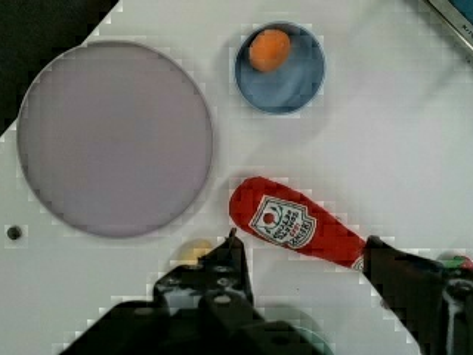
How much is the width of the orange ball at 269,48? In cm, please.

Something like 5.0 centimetres.

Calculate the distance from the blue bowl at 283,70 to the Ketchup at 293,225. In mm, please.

Just about 194 millimetres.

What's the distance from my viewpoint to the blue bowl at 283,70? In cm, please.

It's about 57.2 centimetres away.

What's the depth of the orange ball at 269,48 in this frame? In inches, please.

22.1 inches from the camera.

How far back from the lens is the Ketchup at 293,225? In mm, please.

Around 547 millimetres.

